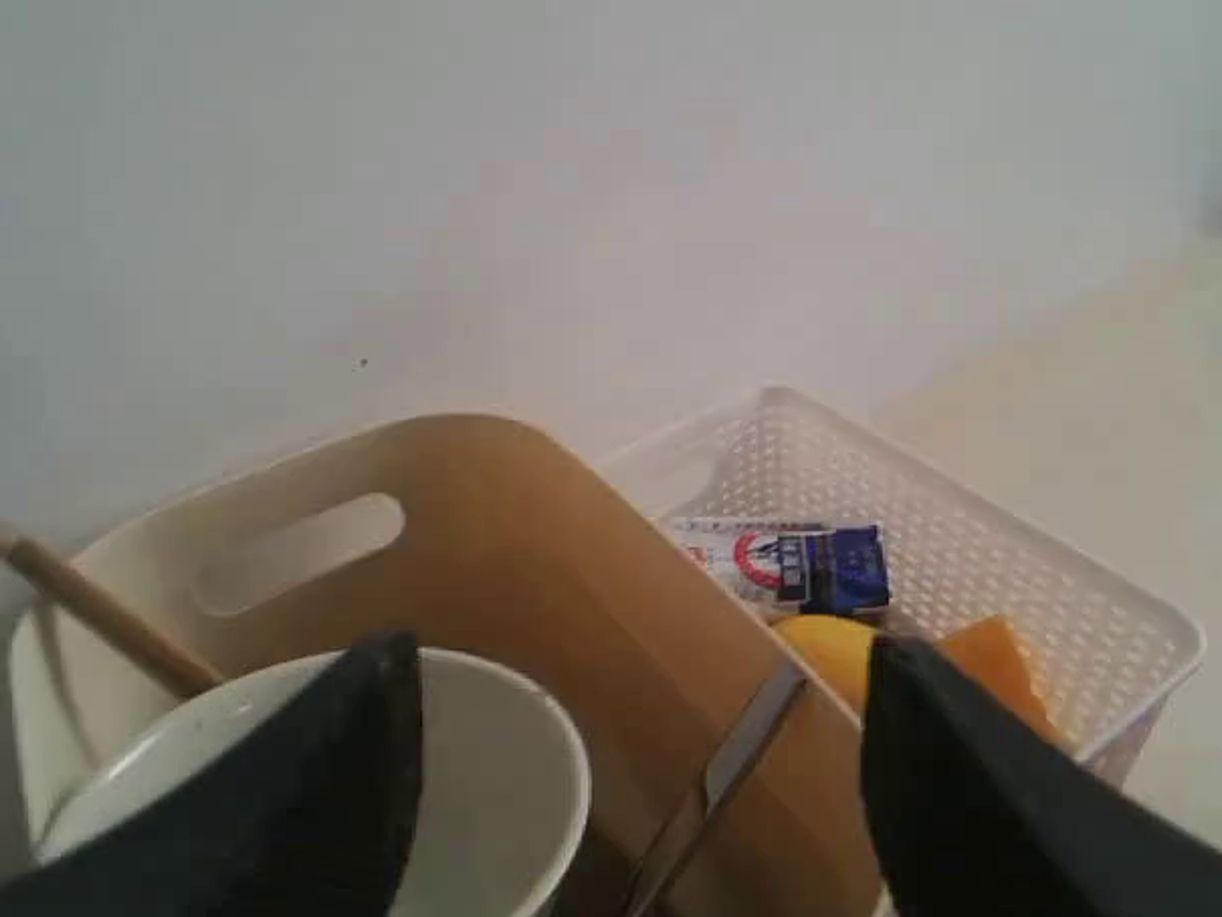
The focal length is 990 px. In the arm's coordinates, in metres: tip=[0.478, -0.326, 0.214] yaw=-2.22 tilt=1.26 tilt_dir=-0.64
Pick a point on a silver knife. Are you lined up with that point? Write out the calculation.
Silver knife: pixel (736, 752)
Where the gripper would land if lowered straight down: below the image
Gap right in the image ≈ 0.018 m
Gap up in the image ≈ 0.089 m
Image right, in the arm's axes = (cos(yaw), sin(yaw)) = (cos(-2.22), sin(-2.22)) = (-0.605, -0.797)
Image up, in the arm's axes = (-sin(yaw), cos(yaw)) = (0.797, -0.605)
Move = gap right · image right + gap up · image up = 0.018 · (-0.605, -0.797) + 0.089 · (0.797, -0.605) = (0.060, -0.068) m
Target = tip + move = (0.478, -0.326) + (0.060, -0.068) = (0.538, -0.394) m
Distance to move = √(0.060² + (-0.068)²) = 0.091 m
Lined up (within 0.02 m)? 0.091 ≥ 0.02, so no
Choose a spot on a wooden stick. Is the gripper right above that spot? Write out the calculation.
Wooden stick: pixel (97, 606)
Where the gripper would land if lowered straight down: below the image
Gap right in the image ≈ -0.169 m
Gap up in the image ≈ 0.129 m
Image right, in the arm's axes = (cos(yaw), sin(yaw)) = (cos(-2.22), sin(-2.22)) = (-0.605, -0.797)
Image up, in the arm's axes = (-sin(yaw), cos(yaw)) = (0.797, -0.605)
Move = gap right · image right + gap up · image up = -0.169 · (-0.605, -0.797) + 0.129 · (0.797, -0.605) = (0.205, 0.057) m
Target = tip + move = (0.478, -0.326) + (0.205, 0.057) = (0.683, -0.269) m
Distance to move = √(0.205² + 0.057²) = 0.213 m
Lined up (within 0.02 m)? 0.213 ≥ 0.02, so no
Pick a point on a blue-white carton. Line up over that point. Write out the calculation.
Blue-white carton: pixel (802, 564)
Where the gripper would land if lowered straight down: below the image
Gap right in the image ≈ 0.058 m
Gap up in the image ≈ 0.225 m
Image right, in the arm's axes = (cos(yaw), sin(yaw)) = (cos(-2.22), sin(-2.22)) = (-0.605, -0.797)
Image up, in the arm's axes = (-sin(yaw), cos(yaw)) = (0.797, -0.605)
Move = gap right · image right + gap up · image up = 0.058 · (-0.605, -0.797) + 0.225 · (0.797, -0.605) = (0.144, -0.182) m
Target = tip + move = (0.478, -0.326) + (0.144, -0.182) = (0.622, -0.508) m
Distance to move = √(0.144² + (-0.182)²) = 0.232 m
Lined up before the move (within 0.02 m)? 0.232 ≥ 0.02, so no
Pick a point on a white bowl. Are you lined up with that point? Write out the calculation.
White bowl: pixel (489, 800)
Where the gripper would land if lowered straight down: below the image
Gap right in the image ≈ -0.047 m
Gap up in the image ≈ 0.071 m
Image right, in the arm's axes = (cos(yaw), sin(yaw)) = (cos(-2.22), sin(-2.22)) = (-0.605, -0.797)
Image up, in the arm's axes = (-sin(yaw), cos(yaw)) = (0.797, -0.605)
Move = gap right · image right + gap up · image up = -0.047 · (-0.605, -0.797) + 0.071 · (0.797, -0.605) = (0.085, -0.005) m
Target = tip + move = (0.478, -0.326) + (0.085, -0.005) = (0.563, -0.331) m
Distance to move = √(0.085² + (-0.005)²) = 0.085 m
Lined up (within 0.02 m)? 0.085 ≥ 0.02, so no
